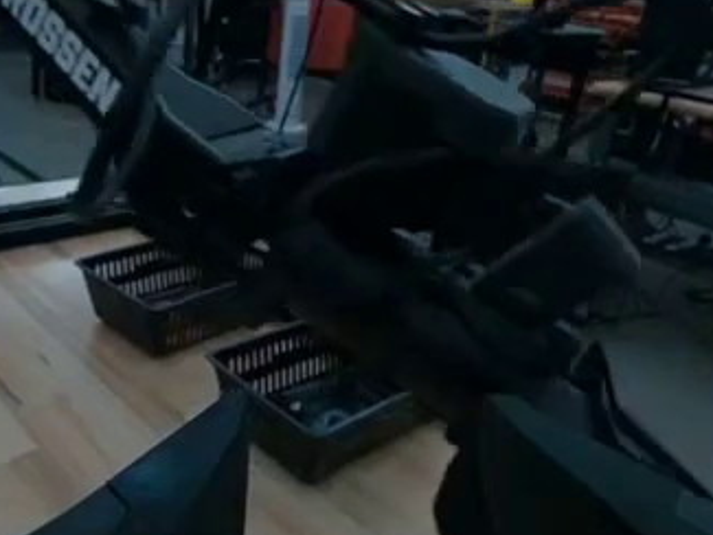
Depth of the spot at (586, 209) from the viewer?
About 285 millimetres
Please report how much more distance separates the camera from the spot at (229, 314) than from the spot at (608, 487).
About 523 millimetres
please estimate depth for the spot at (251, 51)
About 4661 millimetres
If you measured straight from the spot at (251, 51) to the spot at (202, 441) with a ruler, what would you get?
About 4840 millimetres
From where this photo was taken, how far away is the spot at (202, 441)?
About 84 millimetres
